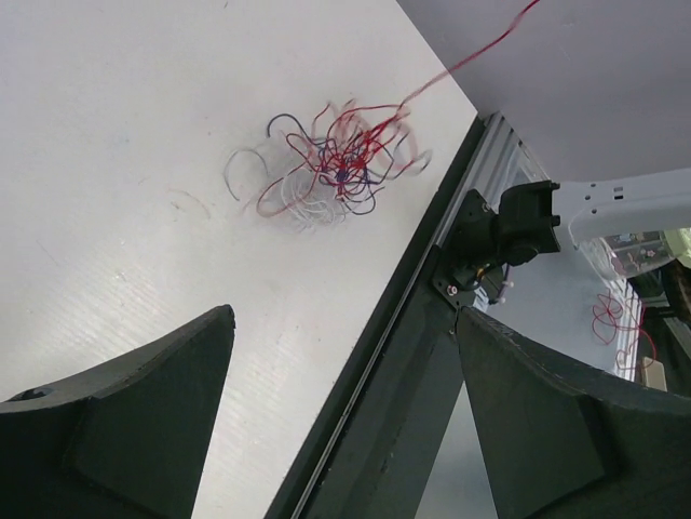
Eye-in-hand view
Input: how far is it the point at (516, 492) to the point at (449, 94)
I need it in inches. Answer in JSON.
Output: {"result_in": 27}
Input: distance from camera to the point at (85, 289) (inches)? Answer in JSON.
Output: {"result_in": 13}
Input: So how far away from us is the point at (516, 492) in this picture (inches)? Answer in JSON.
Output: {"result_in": 4}
